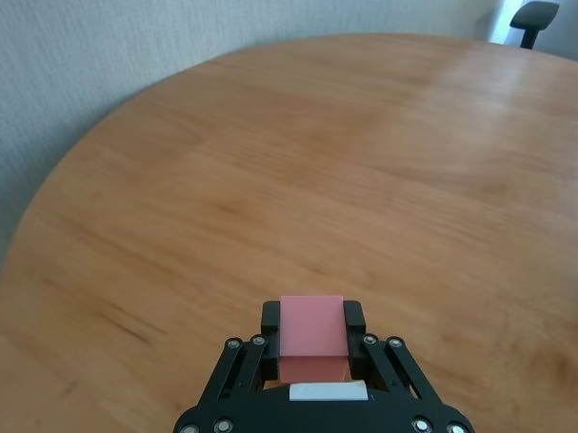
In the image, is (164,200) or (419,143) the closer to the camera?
(164,200)

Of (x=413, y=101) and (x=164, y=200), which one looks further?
(x=413, y=101)

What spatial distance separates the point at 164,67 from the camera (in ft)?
1.331

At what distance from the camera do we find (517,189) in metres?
0.274

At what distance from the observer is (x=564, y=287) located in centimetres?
21.5

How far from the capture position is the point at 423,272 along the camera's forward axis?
0.736ft

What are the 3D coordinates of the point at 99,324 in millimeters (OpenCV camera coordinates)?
(-103, 59, 202)

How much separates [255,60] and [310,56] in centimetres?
6.6

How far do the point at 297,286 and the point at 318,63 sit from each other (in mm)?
306

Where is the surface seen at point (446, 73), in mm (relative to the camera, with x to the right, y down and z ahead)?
(172, -156, 406)

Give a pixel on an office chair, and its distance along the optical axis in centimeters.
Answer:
(531, 17), 97.4 centimeters

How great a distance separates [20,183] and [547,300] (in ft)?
1.425

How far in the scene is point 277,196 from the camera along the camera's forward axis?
0.898 feet

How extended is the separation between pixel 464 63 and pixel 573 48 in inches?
38.80

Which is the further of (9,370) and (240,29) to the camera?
(240,29)

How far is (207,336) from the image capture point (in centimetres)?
19.7

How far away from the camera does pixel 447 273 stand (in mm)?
224

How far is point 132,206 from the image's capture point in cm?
26.8
